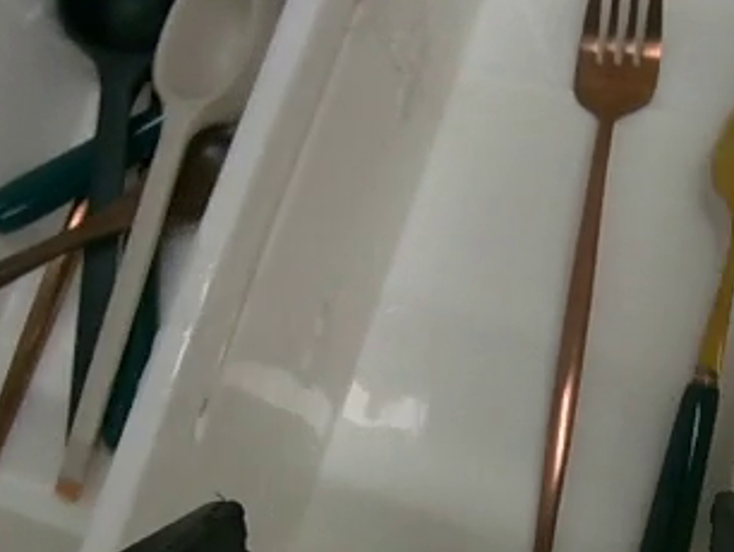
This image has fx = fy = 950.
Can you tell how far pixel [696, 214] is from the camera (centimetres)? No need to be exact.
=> 29cm.
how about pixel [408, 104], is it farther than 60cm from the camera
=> No.
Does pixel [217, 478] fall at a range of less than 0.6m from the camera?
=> Yes.
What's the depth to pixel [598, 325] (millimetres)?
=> 287mm.
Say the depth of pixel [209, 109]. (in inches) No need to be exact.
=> 13in.
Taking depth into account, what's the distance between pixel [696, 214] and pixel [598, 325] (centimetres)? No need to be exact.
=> 5cm.
